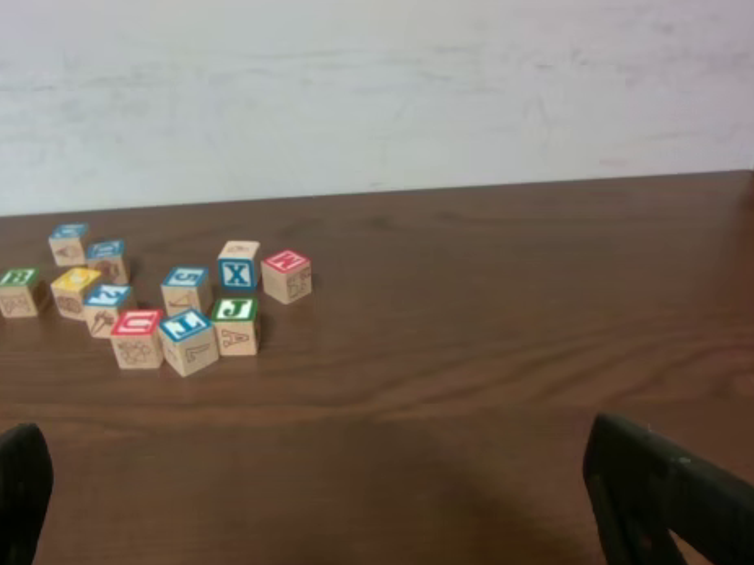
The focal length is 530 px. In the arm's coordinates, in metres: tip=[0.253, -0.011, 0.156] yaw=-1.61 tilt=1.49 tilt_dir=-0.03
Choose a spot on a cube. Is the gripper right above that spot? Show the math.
Cube: pixel (134, 334)
Where the gripper would land: below the picture
Error right in the picture ≈ -0.129 m
Error up in the picture ≈ 0.227 m
Picture right, in the arm's axes = (cos(yaw), sin(yaw)) = (cos(-1.61), sin(-1.61)) = (-0.039, -0.999)
Picture up, in the arm's axes = (-sin(yaw), cos(yaw)) = (0.999, -0.039)
Move = error right * picture right + error up * picture up = -0.129 * (-0.039, -0.999) + 0.227 * (0.999, -0.039) = (0.232, 0.120) m
New position = tip + move = (0.253, -0.011) + (0.232, 0.120) = (0.485, 0.109) m
Length of the move = sqrt(0.232^2 + 0.120^2) = 0.261 m
Lined up (within 0.02 m)? 0.261 >= 0.02, so no
